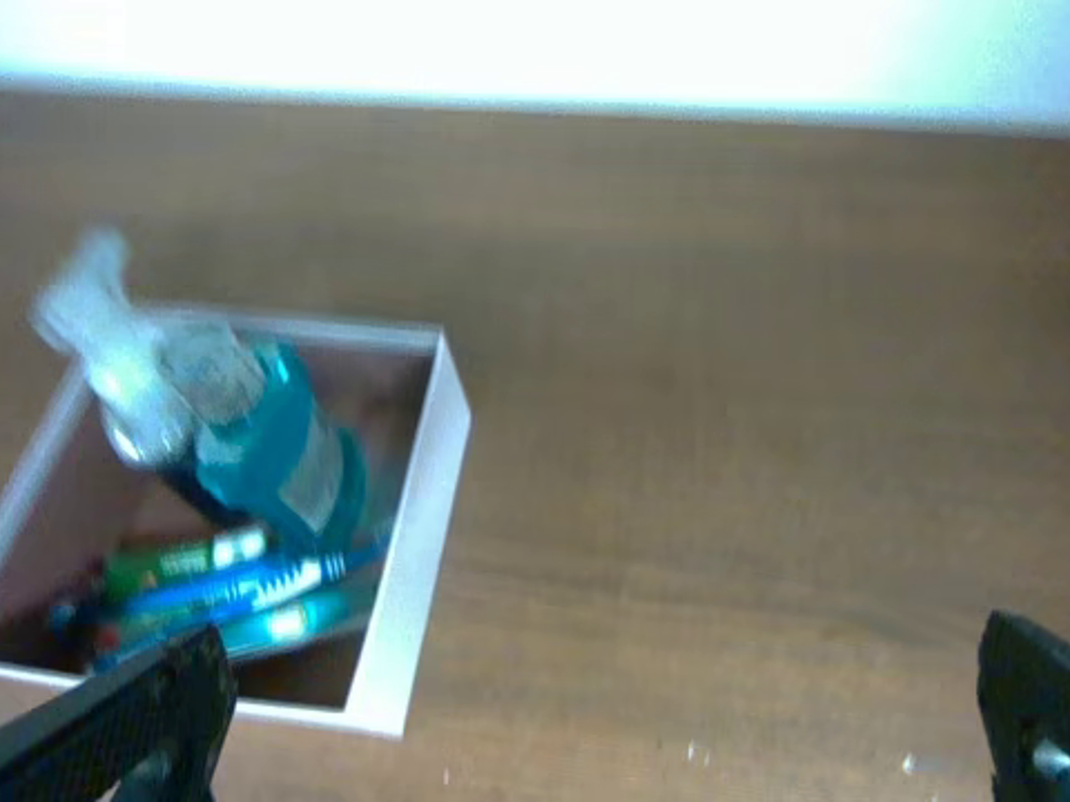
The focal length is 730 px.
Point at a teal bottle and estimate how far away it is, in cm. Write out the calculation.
Position in the image: (279, 457)
Edges: (198, 481), (315, 402)
Apparent size = √((315 − 198)² + (481 − 402)²) = 141 px
Physical size ≈ 6.3 cm
Distance = focal length × physical size / apparent size = 730 × 6.3 / 141 = 32.6 cm
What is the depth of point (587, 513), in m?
0.432
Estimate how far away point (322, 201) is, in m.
0.569
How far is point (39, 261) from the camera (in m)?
0.548
